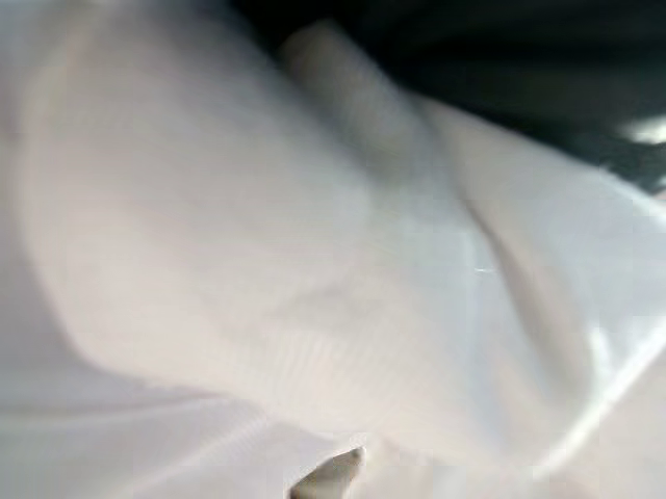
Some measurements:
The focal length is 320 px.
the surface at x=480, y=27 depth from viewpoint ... 5 cm
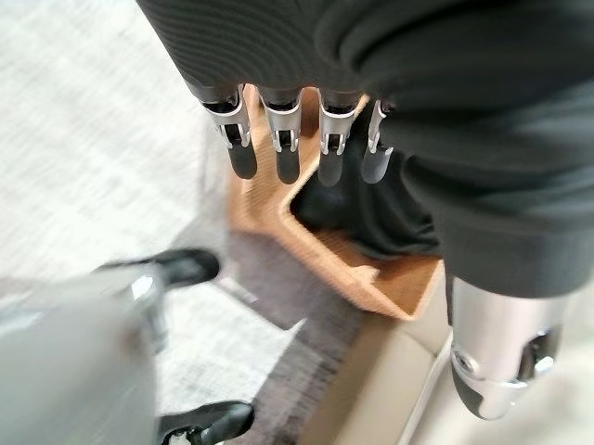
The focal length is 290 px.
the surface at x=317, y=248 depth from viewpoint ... 38 cm
